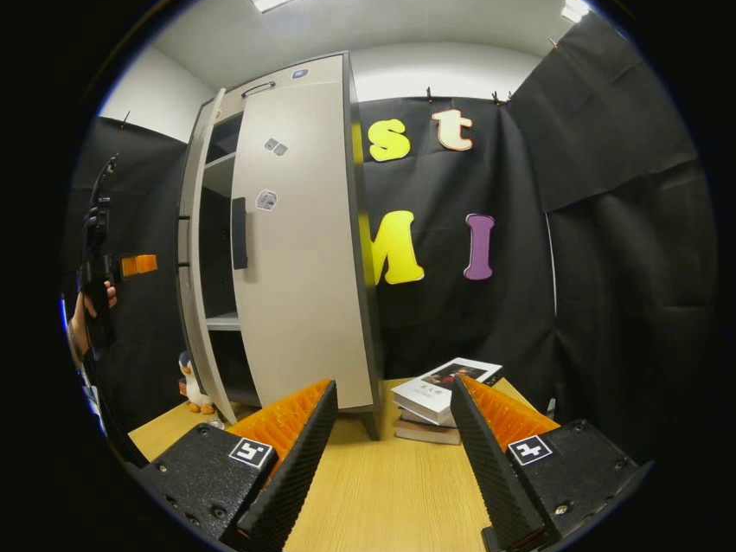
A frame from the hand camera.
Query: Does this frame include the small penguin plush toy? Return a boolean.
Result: true
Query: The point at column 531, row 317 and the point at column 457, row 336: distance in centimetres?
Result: 39.1 cm
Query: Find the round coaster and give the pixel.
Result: The camera can't see the round coaster from here.
